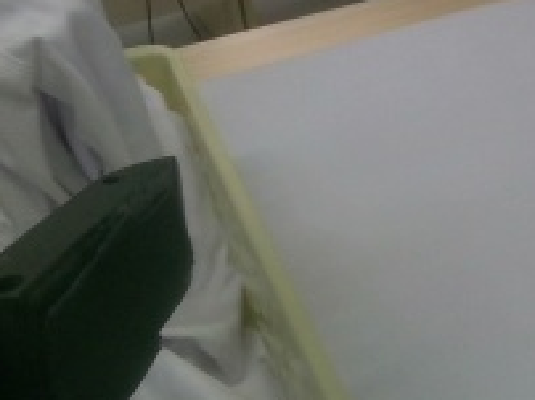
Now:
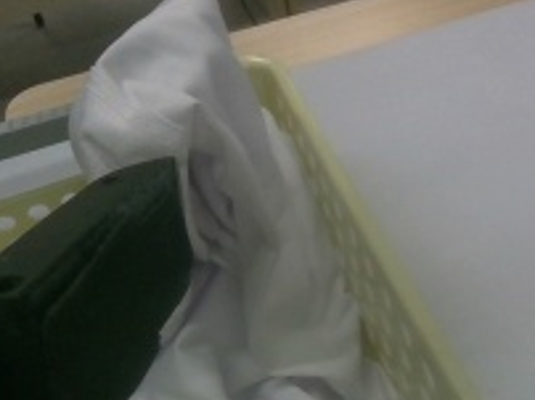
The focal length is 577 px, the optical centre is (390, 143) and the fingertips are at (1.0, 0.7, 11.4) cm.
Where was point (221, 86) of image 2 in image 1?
[83, 42]
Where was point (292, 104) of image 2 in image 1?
[181, 87]
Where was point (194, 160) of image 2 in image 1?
[57, 110]
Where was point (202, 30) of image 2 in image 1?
out of view
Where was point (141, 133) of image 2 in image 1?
out of view
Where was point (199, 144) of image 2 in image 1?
[46, 83]
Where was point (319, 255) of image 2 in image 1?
[200, 224]
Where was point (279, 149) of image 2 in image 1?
[164, 123]
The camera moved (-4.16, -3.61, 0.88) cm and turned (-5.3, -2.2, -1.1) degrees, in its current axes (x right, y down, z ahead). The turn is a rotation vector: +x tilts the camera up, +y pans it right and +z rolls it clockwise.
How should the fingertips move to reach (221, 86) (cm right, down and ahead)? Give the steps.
Match in image 1: (83, 42)
Lens distortion: small
Corrected for the turn = (83, 42) rotated by (5.3, 2.2, 1.1) degrees = (107, -17)
Disparity in x = 107 − 221 = -114 px
Pixels from centre = 107 − 390 = -283 px
Depth = (focal length × move right − pixels from centre × move ahead) ÷ disparity = (577 × (-4.16) − (-283) × 0.88) ÷ (-114) = (-2400.32 − (-249.04)) ÷ (-114) = -2151.28 ÷ (-114) = 18.9 cm
Right of the camera = (x − centre x) × depth ÷ focal length = (221 − 390) × 18.9 ÷ 577 = -5.5 cm
Down from the camera = (y − centre y) × depth ÷ focal length = (86 − 143) × 18.9 ÷ 577 = -1.9 cm
From the fingertips = (right, down, depth) − fingertips = (-5.5, -1.9, 18.9) − (1.0, 0.7, 11.4) = (-6.5, -2.6, 7.5) cm
If I closed now, would that point be between the fingertips? no
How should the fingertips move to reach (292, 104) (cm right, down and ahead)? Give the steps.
Match in image 1: (181, 87)
Lens distortion: small
Corrected for the turn = (181, 87) rotated by (5.3, 2.2, 1.1) degrees = (205, 30)
Disparity in x = 205 − 292 = -87 px
Pixels from centre = 205 − 390 = -185 px
Depth = (focal length × move right − pixels from centre × move ahead) ÷ disparity = (577 × (-4.16) − (-185) × 0.88) ÷ (-87) = (-2400.32 − (-162.8)) ÷ (-87) = -2237.52 ÷ (-87) = 25.7 cm
Right of the camera = (x − centre x) × depth ÷ focal length = (292 − 390) × 25.7 ÷ 577 = -4.4 cm
Down from the camera = (y − centre y) × depth ÷ focal length = (104 − 143) × 25.7 ÷ 577 = -1.7 cm
From the fingertips = (right, down, depth) − fingertips = (-4.4, -1.7, 25.7) − (1.0, 0.7, 11.4) = (-5.4, -2.4, 14.3) cm
If I closed now, would that point be between the fingertips? no
